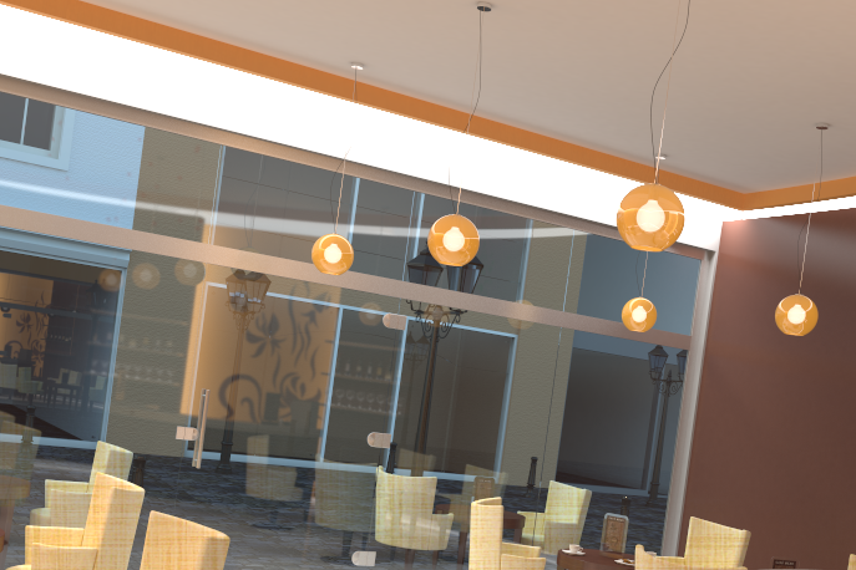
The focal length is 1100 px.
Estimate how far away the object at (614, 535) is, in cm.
844.5
